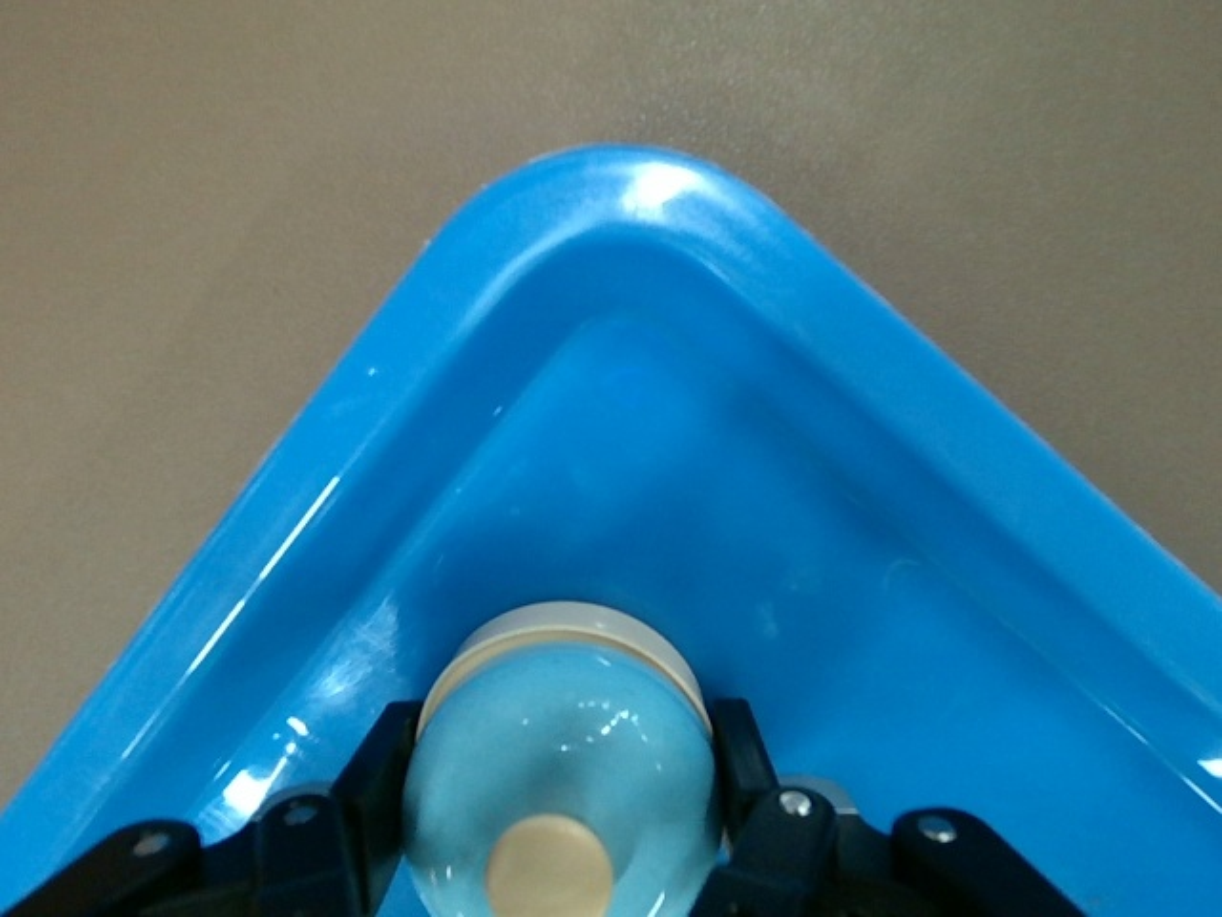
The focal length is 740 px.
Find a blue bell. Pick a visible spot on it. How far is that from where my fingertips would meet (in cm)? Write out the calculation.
Where the fingertips would meet: at (566, 730), depth: about 16.4 cm
Blue bell: at (566, 765), depth: about 12.1 cm
Ahead = object depth - fingertip depth = 12.1 - 16.4 = -4.3 cm
Right of the fingertips: about 0.3 cm
Down from the fingertips: about -1.0 cm
Straight-line distance = sqrt(ahead^2 + right^2 + down^2) = sqrt((-4.3)^2 + 0.3^2 + (-1.0)^2) = 4.4 cm
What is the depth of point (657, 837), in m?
0.122
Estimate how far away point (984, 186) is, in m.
0.141
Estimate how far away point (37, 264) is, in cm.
15.1
